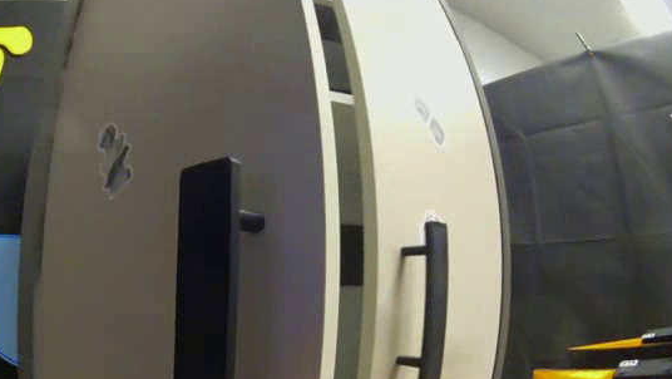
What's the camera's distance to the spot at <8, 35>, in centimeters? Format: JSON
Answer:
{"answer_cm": 68.9}
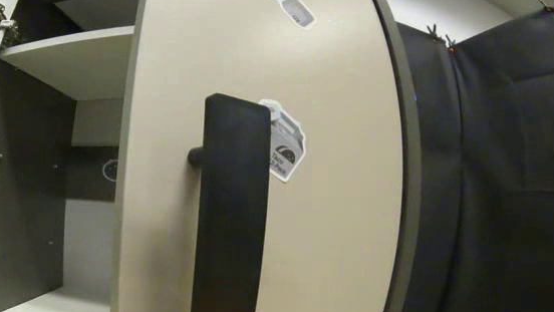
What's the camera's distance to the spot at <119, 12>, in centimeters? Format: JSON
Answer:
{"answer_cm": 50.1}
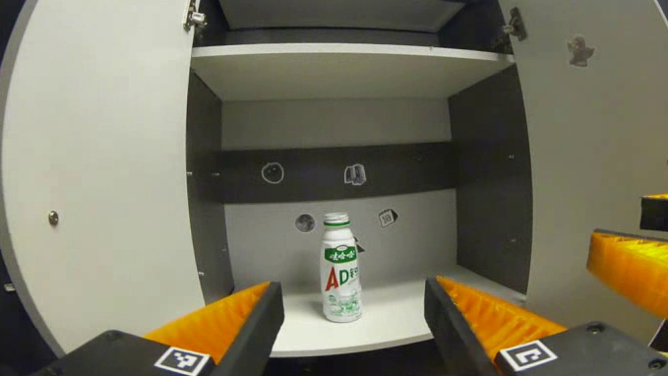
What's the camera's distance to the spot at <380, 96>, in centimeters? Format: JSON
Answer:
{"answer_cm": 61.0}
